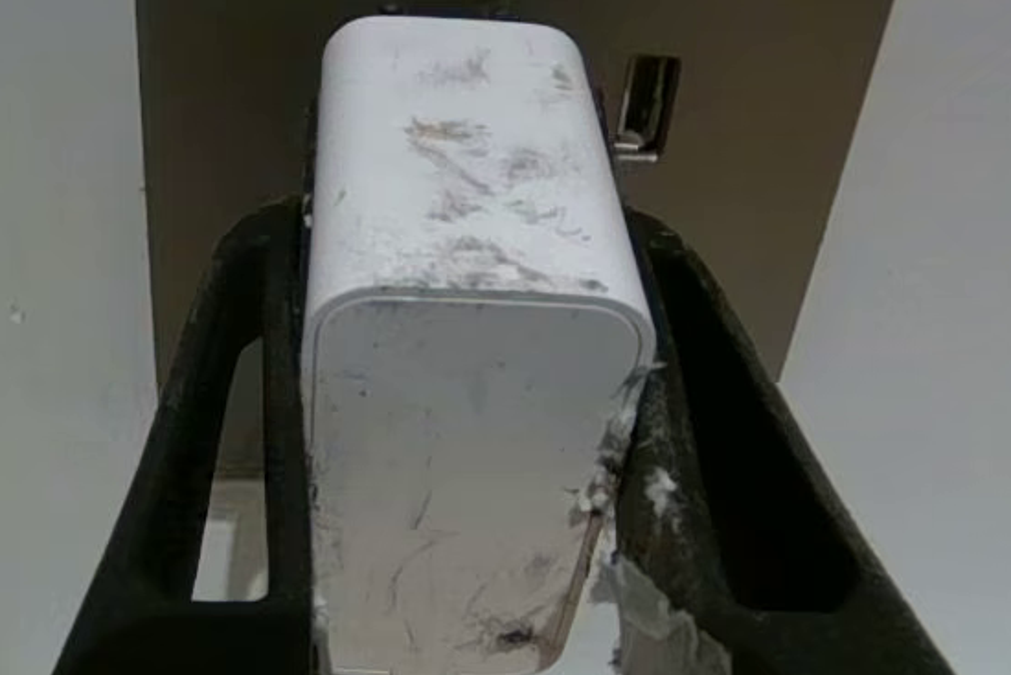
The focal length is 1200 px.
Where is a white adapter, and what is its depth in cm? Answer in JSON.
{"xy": [477, 354], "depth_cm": 9.7}
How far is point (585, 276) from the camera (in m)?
0.095
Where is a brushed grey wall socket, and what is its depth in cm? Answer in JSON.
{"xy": [783, 80], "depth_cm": 14.1}
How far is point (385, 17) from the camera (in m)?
0.124
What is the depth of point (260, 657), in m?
0.076
